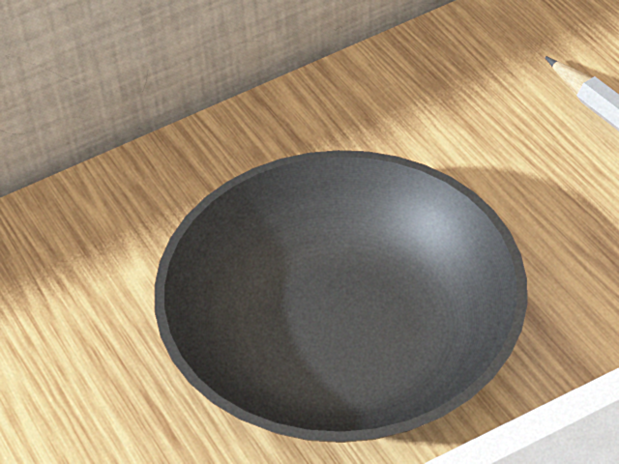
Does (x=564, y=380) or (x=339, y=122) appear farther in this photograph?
(x=339, y=122)

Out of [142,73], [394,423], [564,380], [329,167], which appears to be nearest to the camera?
[394,423]

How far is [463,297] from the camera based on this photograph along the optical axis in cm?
40.3

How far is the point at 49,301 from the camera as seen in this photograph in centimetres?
41.9

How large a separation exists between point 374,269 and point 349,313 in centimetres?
1.9

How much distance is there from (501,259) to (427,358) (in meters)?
0.036

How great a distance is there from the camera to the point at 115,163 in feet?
1.502

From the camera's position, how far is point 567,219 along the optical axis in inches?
17.06

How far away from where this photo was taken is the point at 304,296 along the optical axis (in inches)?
16.20

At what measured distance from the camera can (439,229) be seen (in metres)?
0.414

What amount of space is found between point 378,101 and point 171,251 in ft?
0.369

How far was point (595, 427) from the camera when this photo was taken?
248 millimetres

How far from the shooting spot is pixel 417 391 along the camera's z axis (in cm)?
38.4

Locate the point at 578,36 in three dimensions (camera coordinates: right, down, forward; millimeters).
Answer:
(98, -71, 492)

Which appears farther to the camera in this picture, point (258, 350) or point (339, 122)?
point (339, 122)

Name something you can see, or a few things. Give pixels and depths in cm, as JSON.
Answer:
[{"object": "bowl", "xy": [340, 296], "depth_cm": 41.1}]

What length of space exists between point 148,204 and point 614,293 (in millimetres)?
153

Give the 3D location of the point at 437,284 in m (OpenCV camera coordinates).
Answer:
(0.039, 0.016, 0.410)
